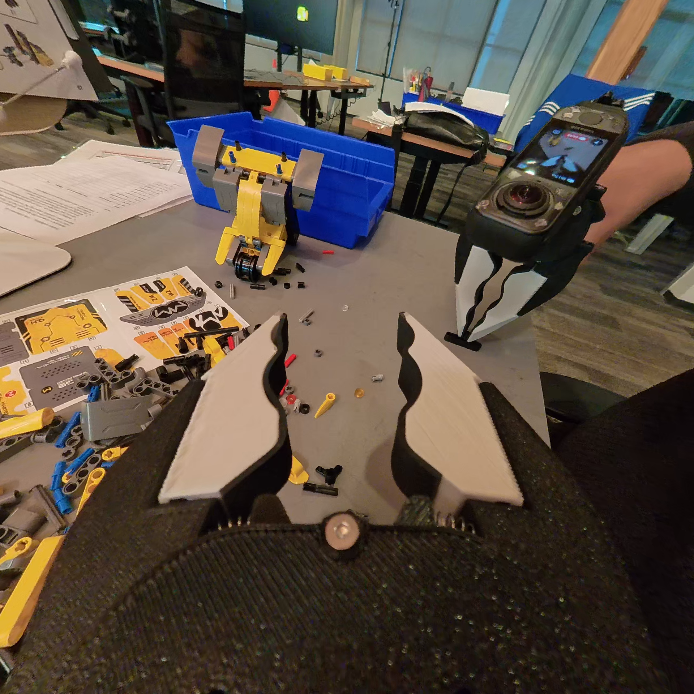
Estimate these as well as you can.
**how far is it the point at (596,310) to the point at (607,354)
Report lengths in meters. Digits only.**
0.50

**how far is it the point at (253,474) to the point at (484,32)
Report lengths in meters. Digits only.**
7.09

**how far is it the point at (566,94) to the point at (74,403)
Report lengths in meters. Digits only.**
2.55

